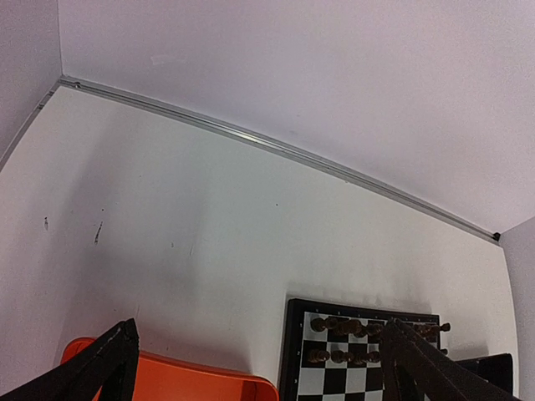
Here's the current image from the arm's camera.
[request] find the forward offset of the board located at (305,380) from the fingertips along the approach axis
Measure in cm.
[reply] ~8.9 cm
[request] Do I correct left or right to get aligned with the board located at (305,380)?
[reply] right
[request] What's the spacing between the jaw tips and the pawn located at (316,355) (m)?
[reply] ~0.217 m
